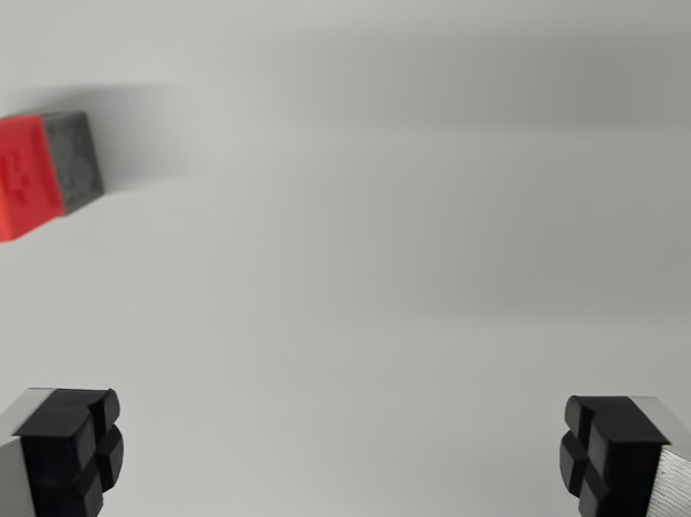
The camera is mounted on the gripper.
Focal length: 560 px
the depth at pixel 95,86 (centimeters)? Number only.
34
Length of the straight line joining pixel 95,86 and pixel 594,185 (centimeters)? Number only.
32
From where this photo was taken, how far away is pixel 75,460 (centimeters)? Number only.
10
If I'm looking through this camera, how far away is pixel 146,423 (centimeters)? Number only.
42
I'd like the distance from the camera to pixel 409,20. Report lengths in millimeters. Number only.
328
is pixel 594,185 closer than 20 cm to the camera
no
